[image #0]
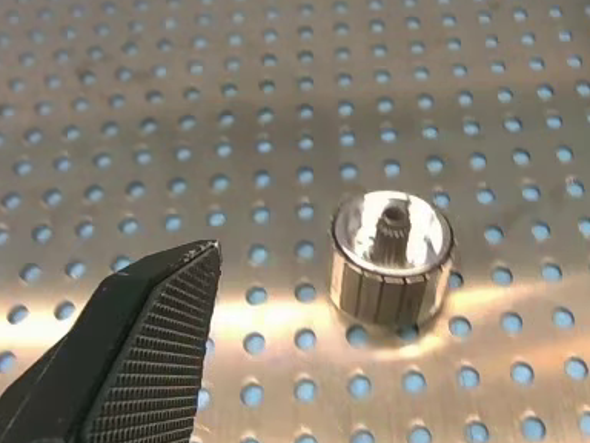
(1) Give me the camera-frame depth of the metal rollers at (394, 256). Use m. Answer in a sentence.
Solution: The camera is 0.178 m from the metal rollers at (394, 256).
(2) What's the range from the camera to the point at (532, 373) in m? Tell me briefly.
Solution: Somewhere near 0.178 m.
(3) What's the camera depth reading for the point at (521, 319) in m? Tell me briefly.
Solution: 0.186 m from the camera.
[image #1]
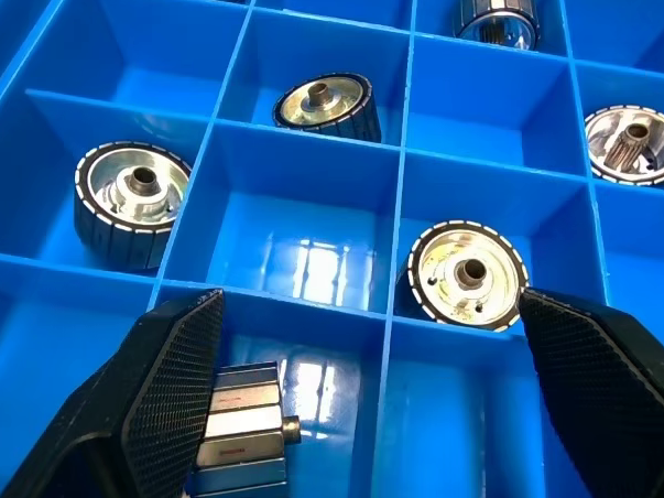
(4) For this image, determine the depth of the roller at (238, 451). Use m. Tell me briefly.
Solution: Roughly 0.091 m.
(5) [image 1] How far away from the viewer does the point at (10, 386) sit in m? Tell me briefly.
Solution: Depth: 0.112 m.
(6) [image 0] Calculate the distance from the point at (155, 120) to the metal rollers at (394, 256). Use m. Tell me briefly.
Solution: Somewhere around 0.122 m.
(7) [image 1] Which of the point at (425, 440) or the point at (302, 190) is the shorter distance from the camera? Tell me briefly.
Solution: The point at (425, 440), it seems.
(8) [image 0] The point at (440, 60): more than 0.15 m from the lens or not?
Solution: yep
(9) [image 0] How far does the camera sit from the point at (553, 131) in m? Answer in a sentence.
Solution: I'd estimate 0.224 m.
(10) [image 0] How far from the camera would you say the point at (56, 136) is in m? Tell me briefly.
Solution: Approximately 0.253 m.
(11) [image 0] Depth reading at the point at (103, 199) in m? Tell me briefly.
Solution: Depth: 0.232 m.
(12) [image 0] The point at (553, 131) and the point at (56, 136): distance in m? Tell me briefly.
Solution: About 0.197 m apart.
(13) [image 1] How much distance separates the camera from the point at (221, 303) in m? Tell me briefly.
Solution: 0.094 m or so.
